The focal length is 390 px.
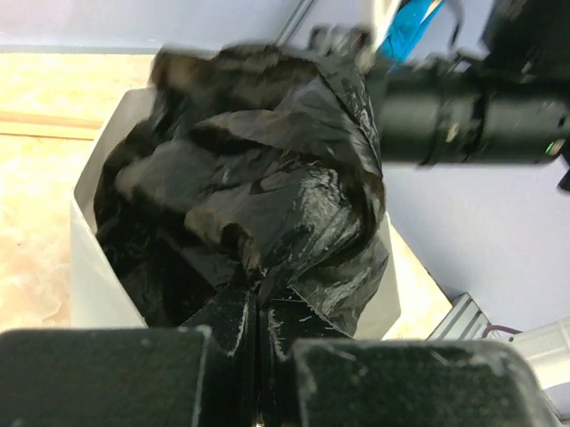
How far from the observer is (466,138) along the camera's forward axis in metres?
0.213

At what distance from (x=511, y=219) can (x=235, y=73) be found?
0.735m

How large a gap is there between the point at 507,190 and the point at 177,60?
72.0 centimetres

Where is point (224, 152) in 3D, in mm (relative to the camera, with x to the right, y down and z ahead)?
(-22, -22, 136)

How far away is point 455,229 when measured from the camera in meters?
0.817

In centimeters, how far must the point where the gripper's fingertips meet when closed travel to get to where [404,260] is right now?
69.2

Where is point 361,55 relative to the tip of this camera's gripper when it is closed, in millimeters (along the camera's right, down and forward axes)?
(46, -94, 35)

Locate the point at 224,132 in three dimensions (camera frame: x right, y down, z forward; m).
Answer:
(-0.022, -0.029, 0.136)

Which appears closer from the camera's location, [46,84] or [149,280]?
[149,280]

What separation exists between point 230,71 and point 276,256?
96 millimetres

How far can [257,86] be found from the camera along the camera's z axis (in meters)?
0.155

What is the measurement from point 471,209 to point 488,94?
0.638m

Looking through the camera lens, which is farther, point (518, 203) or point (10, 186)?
point (518, 203)

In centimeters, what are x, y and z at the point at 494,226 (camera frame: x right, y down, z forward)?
(40.4, 2.5, 76.7)

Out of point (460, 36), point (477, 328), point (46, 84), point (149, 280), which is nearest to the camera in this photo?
point (149, 280)

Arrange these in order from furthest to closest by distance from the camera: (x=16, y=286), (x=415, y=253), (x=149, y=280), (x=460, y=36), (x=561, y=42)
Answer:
(x=415, y=253)
(x=460, y=36)
(x=16, y=286)
(x=561, y=42)
(x=149, y=280)

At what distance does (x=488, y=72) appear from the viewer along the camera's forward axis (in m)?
0.207

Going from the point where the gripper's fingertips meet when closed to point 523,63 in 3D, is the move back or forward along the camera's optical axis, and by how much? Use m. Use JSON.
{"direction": "forward", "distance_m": 0.043}

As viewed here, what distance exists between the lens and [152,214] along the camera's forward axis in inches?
5.64

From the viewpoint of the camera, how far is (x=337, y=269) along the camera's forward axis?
120mm

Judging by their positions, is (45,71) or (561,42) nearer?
(561,42)

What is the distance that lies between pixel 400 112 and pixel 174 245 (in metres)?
0.138

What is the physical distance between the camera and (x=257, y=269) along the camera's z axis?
104mm

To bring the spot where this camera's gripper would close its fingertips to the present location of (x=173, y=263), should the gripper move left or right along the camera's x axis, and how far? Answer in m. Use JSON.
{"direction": "left", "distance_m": 0.032}

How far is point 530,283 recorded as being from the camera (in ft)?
2.476

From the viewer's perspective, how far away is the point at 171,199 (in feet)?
0.446

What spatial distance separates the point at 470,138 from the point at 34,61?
2.018 feet
